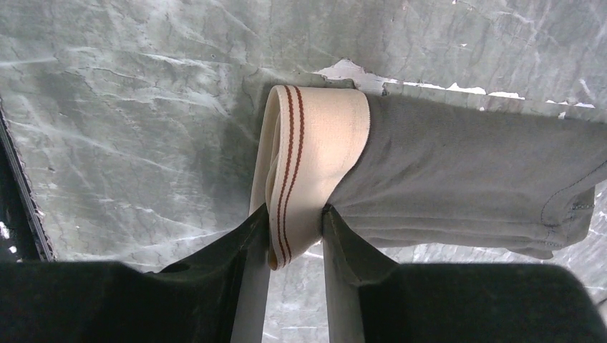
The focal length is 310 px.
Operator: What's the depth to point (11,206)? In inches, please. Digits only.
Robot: 4.6
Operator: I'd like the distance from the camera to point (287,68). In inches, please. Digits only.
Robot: 4.6
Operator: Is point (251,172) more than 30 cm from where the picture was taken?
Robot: no
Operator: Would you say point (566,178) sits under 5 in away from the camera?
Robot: no
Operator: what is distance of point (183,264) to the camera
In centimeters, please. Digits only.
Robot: 7.5
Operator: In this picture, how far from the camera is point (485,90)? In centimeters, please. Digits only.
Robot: 14.9
